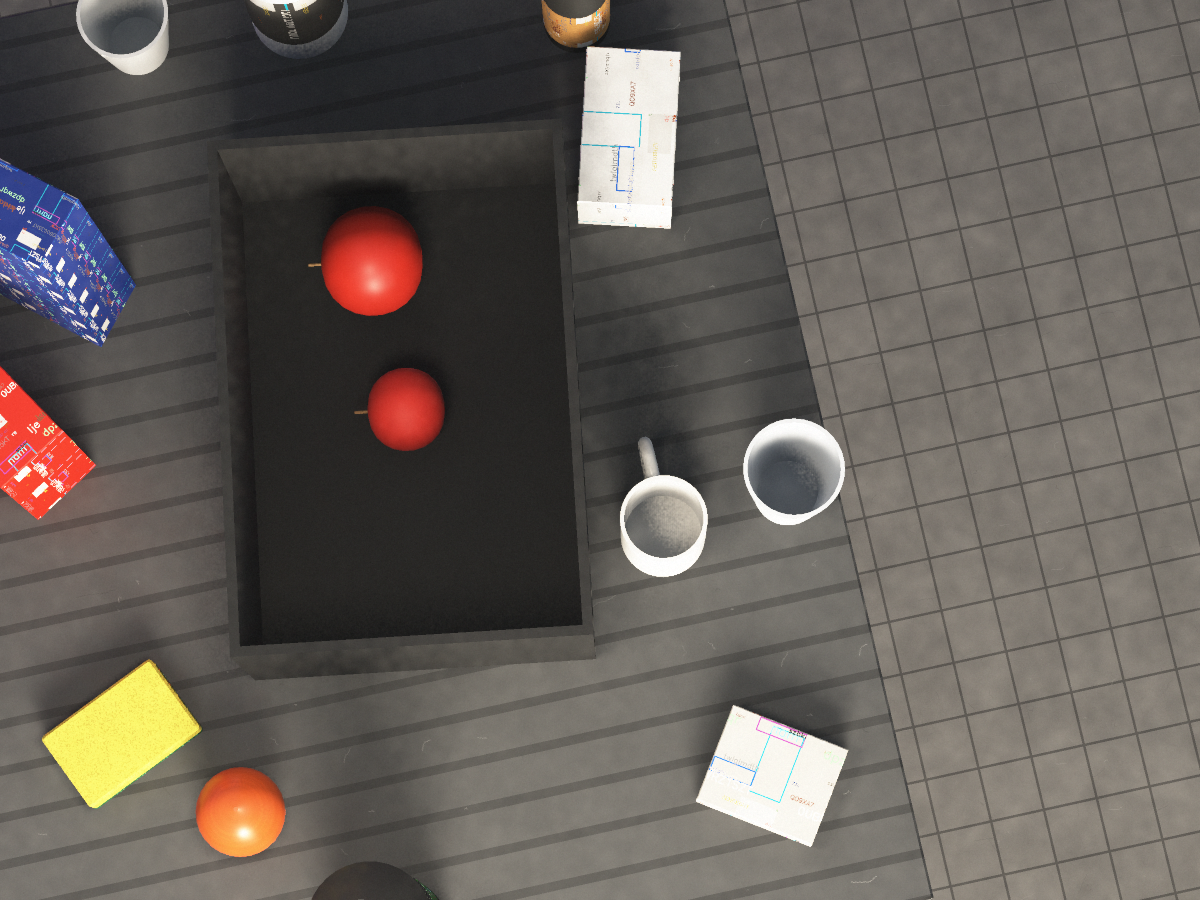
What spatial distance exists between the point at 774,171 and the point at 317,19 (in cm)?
96.7

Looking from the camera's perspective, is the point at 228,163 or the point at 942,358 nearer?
the point at 228,163

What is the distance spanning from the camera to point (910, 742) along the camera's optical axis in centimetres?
347.4

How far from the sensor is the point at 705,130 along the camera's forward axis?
2.757 m

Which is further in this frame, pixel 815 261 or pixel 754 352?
pixel 815 261

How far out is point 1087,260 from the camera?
3.551 metres

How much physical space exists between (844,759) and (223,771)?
0.465 metres

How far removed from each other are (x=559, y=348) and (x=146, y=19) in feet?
1.371

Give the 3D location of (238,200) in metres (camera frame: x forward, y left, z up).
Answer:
(2.718, 0.278, 0.192)

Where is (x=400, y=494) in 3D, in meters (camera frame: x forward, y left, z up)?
(2.709, 0.153, -0.034)

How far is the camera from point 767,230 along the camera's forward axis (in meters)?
2.743

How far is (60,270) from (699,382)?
515mm

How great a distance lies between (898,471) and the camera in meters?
3.518

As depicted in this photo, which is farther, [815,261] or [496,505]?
[815,261]

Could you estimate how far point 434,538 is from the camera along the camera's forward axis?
106.44 inches

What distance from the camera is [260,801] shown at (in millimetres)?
2615

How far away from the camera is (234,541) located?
253.6 centimetres
